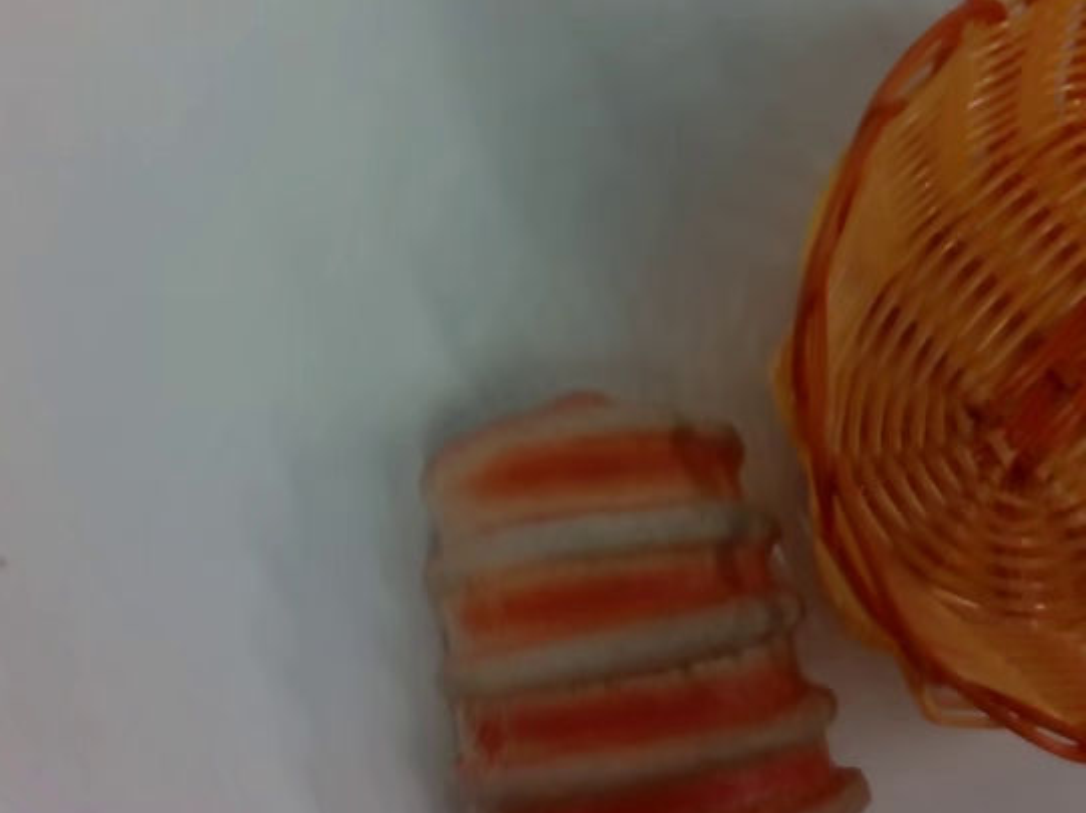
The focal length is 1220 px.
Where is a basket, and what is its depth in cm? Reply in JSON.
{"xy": [932, 376], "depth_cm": 22.5}
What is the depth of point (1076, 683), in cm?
20.0
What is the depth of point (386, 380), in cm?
21.9
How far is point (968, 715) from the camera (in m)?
0.19
